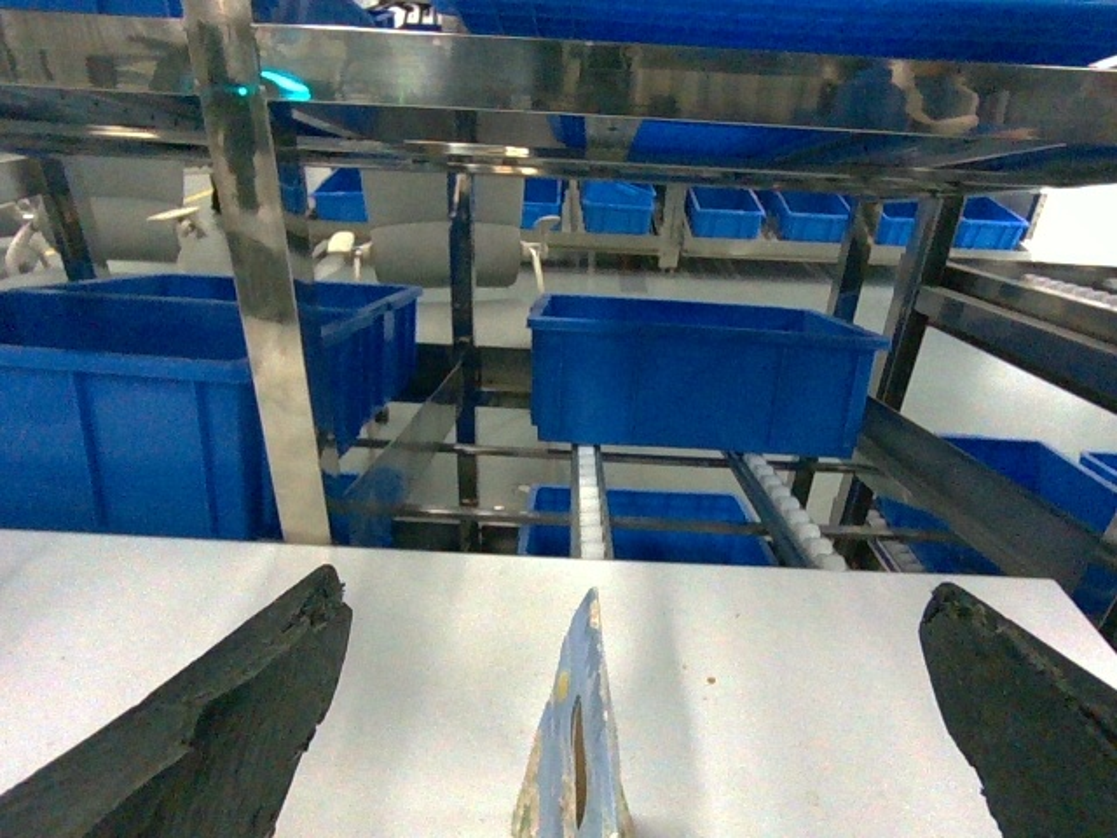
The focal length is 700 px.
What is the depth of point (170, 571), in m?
0.497
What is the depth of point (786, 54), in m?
0.364
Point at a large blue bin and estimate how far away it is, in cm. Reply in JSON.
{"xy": [630, 370], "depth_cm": 90.9}
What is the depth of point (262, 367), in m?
0.461
